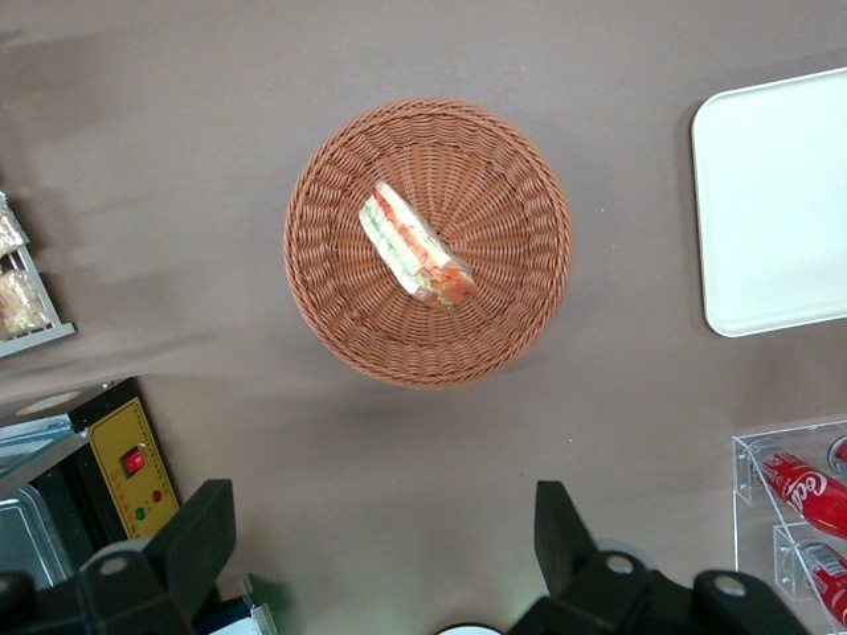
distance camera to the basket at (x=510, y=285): 57.1 centimeters
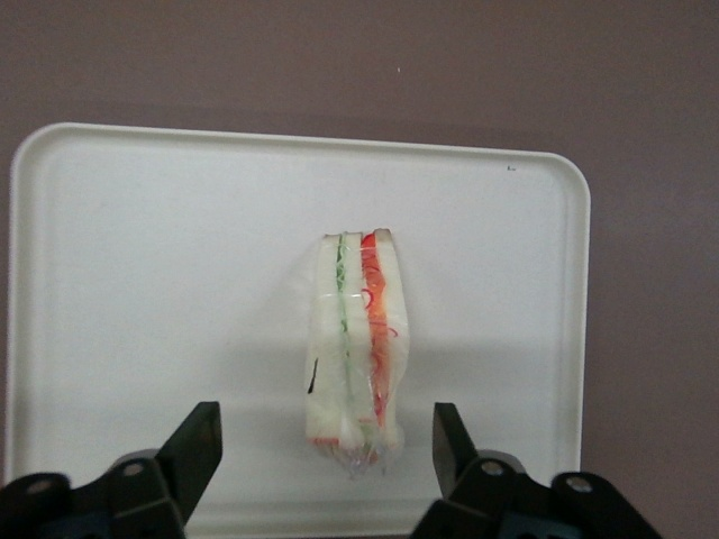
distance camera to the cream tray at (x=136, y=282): 28.2 centimeters
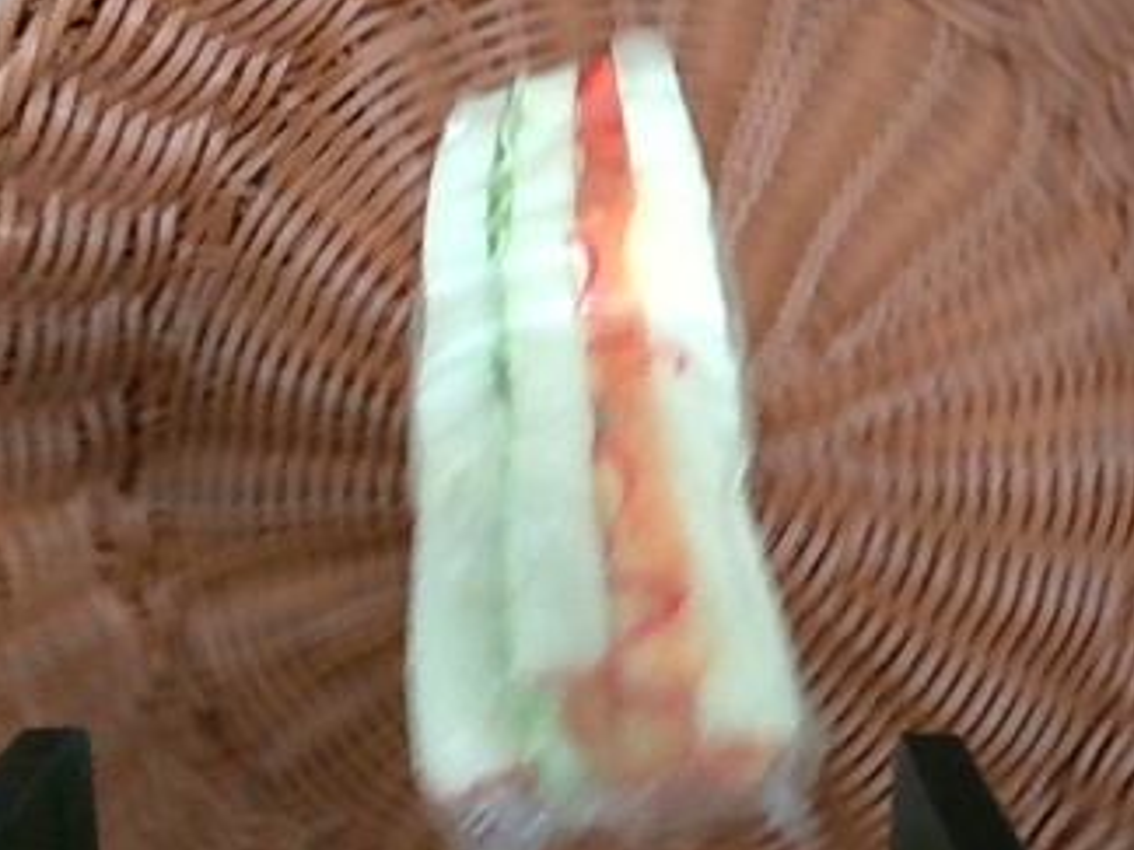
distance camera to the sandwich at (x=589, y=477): 18.7 centimeters
